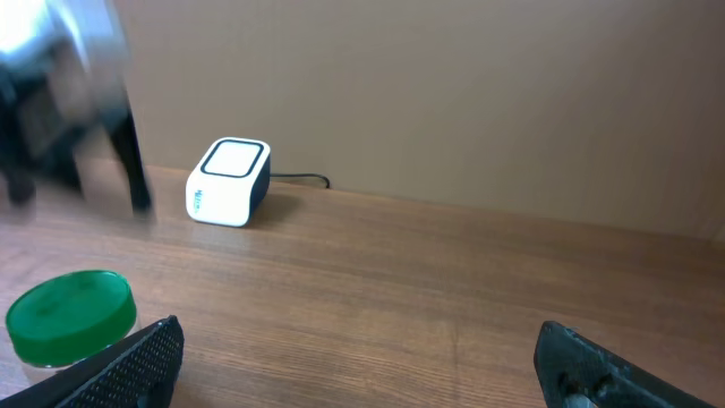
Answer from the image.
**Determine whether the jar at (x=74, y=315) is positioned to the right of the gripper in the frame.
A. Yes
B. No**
B

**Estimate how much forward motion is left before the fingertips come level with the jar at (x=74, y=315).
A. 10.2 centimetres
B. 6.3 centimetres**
A

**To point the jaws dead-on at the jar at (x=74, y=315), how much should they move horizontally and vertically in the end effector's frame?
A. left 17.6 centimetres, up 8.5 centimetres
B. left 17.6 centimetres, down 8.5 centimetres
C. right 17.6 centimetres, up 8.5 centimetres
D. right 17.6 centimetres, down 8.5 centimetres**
B

